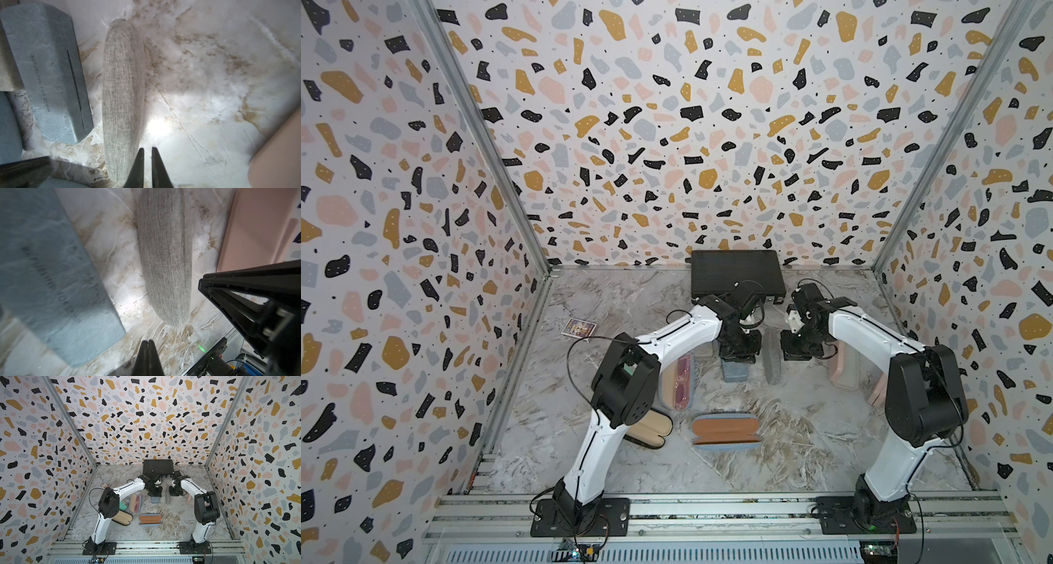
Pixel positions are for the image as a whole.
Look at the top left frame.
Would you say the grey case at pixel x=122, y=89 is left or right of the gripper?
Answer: Looks like left.
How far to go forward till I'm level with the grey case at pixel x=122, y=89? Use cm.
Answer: Approx. 1.2 cm.
